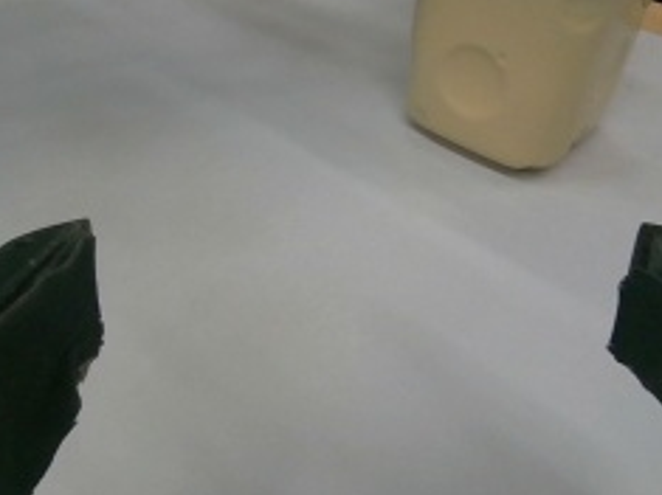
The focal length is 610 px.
Q: Could you estimate how far the table at (x=263, y=164) is from the camera? Answer in a sentence.
A: That's 11.3 inches.
Q: Any idea how far the table at (x=263, y=164) is from the point at (x=635, y=324)? Tell me briefly.
A: About 8.6 inches apart.
Q: Depth of the point at (x=226, y=369) from the viewer? Tell me briefly.
A: 8.3 inches from the camera.
Q: Camera distance of the point at (x=184, y=428)? Answer in a sentence.
A: It's 7.7 inches away.
